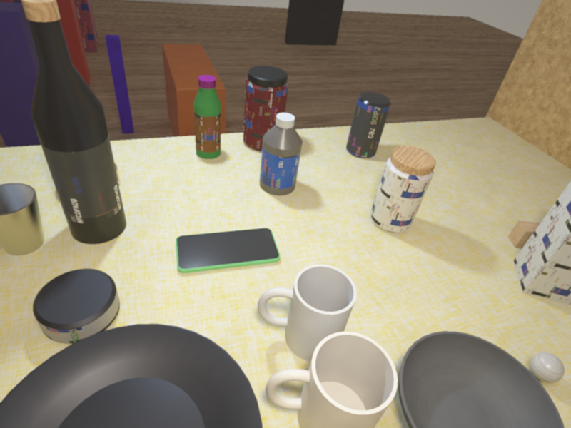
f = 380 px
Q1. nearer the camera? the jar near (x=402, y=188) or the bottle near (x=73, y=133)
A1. the bottle

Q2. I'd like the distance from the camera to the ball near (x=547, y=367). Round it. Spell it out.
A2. seventeen inches

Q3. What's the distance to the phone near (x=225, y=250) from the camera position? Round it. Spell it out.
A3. twenty-one inches

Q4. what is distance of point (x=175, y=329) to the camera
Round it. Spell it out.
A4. seventeen inches

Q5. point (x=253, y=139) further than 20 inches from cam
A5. yes

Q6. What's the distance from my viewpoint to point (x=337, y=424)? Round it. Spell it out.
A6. thirteen inches

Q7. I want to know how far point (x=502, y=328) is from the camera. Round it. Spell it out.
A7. twenty inches

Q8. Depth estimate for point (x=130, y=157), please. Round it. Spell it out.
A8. twenty-eight inches

